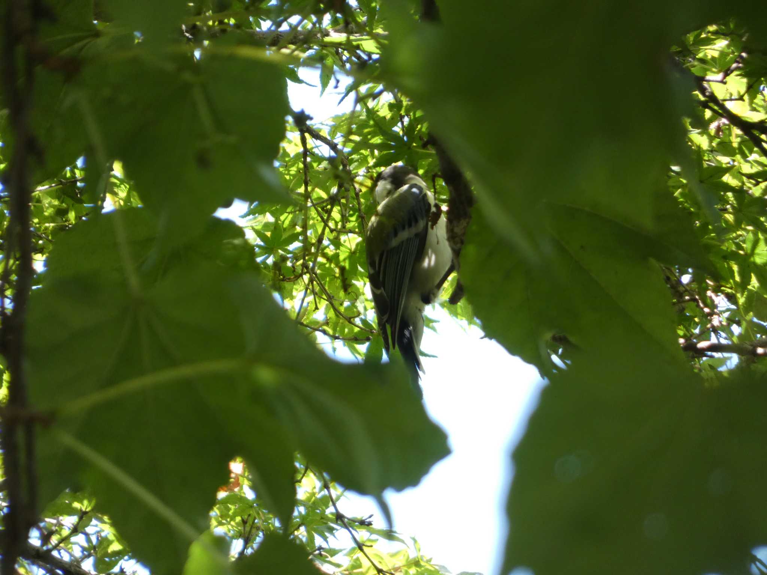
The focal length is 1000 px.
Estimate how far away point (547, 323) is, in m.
0.35
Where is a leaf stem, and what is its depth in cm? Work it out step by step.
Pixel: (152, 382)
Edges: (57, 410), (241, 359)
Size in pixels = √((241 − 57)² + (410 − 359)²) = 191 px
Real size ≈ 5.5 cm
Depth = focal length × real size / size in pixels = 1000 × 5.5 / 191 = 28.8 cm
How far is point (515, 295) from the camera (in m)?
0.35
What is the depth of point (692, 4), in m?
0.28
